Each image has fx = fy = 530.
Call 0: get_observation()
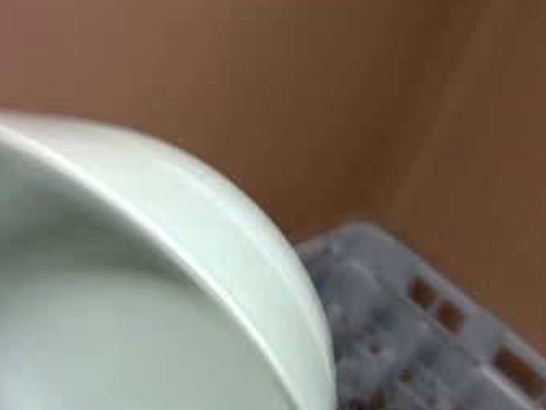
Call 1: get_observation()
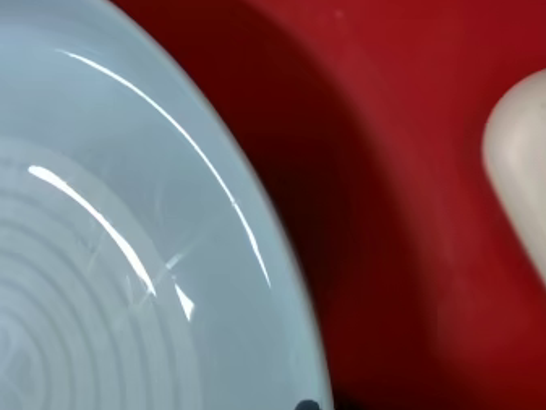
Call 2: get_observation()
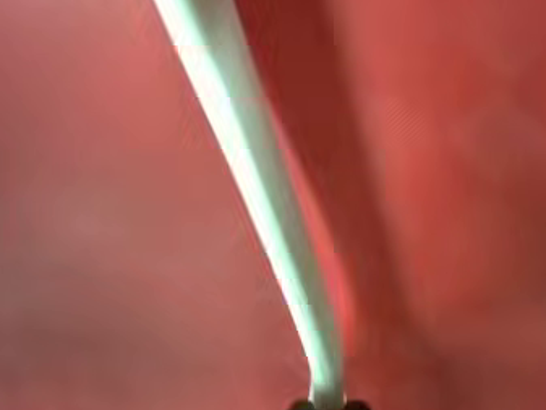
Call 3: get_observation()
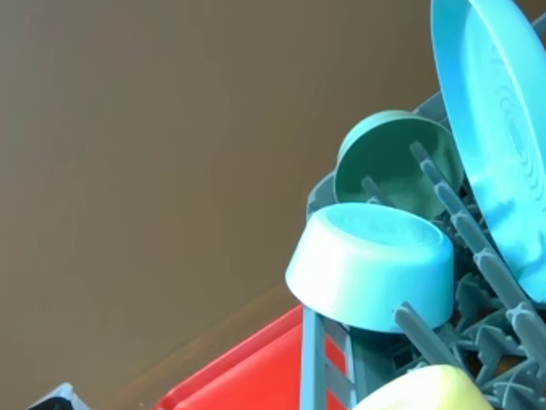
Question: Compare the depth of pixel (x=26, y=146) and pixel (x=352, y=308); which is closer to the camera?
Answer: Pixel (x=352, y=308) is in front.

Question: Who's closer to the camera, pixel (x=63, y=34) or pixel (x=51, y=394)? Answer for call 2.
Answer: pixel (x=63, y=34)

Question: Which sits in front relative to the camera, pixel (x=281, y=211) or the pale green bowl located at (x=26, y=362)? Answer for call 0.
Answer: The pale green bowl located at (x=26, y=362).

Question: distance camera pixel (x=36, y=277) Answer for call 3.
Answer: Approximately 72.2 centimetres.

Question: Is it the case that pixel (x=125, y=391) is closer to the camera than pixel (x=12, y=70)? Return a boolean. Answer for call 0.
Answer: true

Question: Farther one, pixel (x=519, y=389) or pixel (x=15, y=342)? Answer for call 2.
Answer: My answer is pixel (x=15, y=342).

